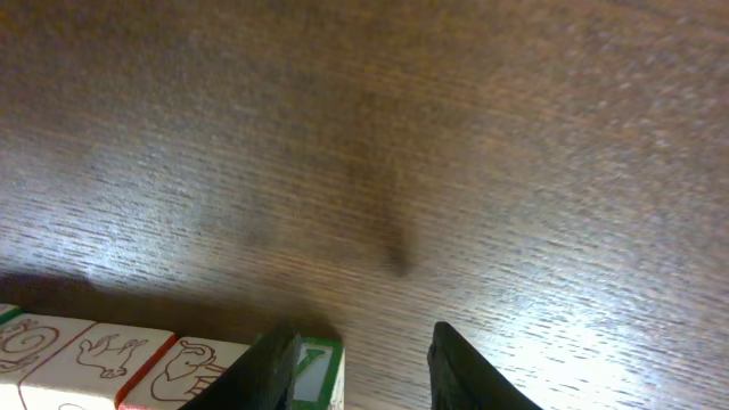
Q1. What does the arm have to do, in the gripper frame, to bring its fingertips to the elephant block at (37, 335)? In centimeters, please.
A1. left 10.9cm; down 2.1cm; forward 2.2cm

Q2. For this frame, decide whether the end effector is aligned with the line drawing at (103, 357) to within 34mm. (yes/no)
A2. no

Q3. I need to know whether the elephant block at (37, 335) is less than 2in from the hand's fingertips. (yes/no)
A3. no

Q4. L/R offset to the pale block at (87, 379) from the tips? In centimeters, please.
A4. left 8.0cm

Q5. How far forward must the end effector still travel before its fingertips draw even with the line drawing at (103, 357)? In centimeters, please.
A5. 1.2cm

